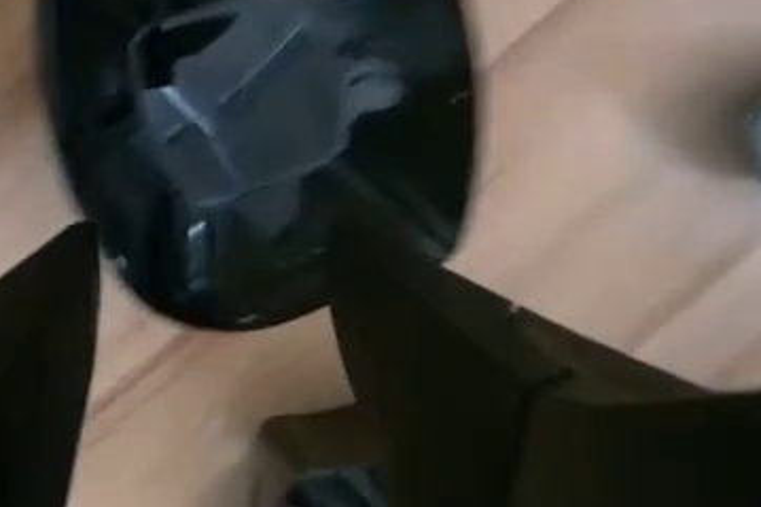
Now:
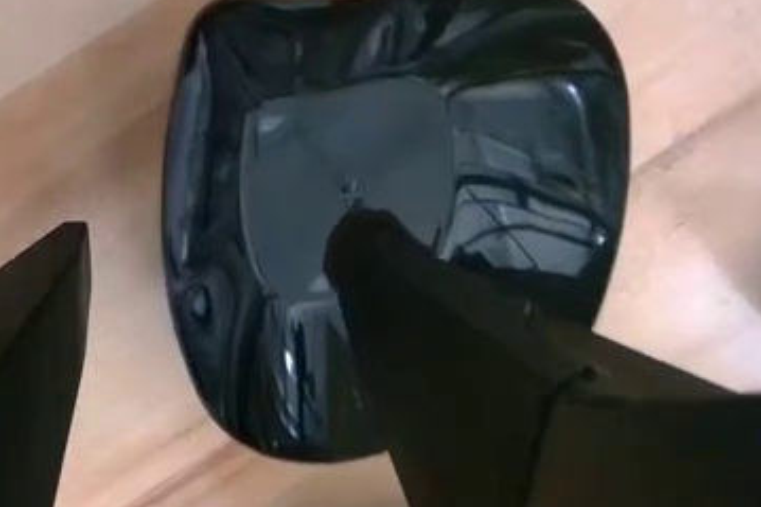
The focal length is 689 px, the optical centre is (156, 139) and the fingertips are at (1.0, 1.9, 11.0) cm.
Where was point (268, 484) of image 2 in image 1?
[228, 360]
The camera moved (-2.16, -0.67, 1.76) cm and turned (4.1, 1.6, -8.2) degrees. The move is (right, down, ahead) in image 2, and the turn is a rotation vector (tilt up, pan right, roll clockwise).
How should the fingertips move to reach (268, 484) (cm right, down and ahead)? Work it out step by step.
Same point in image 1: (228, 360)
Lens distortion: small
Without the rotation = (228, 360) rotated by (-4.1, -1.6, 8.2) degrees = (174, 422)
Shift in x = 174 - 268 = -94 px
Pixels from centre = 174 - 156 = 18 px
Depth = (focal length · move right - pixels from centre · move ahead) / shift = (689 · (-2.16) - 18 · 1.76) / (-94) = (-1488.24 - 31.68) / (-94) = -1519.92 / (-94) = 16.2 cm
Right of the camera = (x - centre x) · depth / focal length = (268 - 156) · 16.2 / 689 = 2.6 cm
Down from the camera = (y - centre y) · depth / focal length = (484 - 139) · 16.2 / 689 = 8.1 cm
Offset = (right, down, depth) - fingertips = (2.6, 8.1, 16.2) - (1.0, 1.9, 11.0) = (1.6, 6.2, 5.2) cm
Would the fingertips close on that exact spot? no
